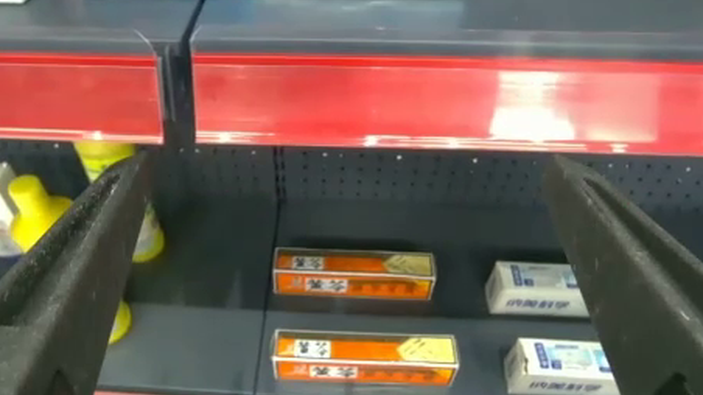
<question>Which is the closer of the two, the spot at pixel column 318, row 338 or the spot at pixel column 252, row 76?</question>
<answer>The spot at pixel column 252, row 76</answer>
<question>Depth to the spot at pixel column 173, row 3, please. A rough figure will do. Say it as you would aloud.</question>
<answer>Two hundred forty-nine millimetres</answer>
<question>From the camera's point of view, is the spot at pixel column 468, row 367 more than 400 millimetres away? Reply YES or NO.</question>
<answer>YES</answer>
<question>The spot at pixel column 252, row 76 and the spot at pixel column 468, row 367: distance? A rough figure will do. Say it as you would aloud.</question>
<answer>Four hundred forty-seven millimetres</answer>
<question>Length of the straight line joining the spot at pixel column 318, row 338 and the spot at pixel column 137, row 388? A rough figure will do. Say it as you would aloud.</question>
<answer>One hundred ninety-nine millimetres</answer>
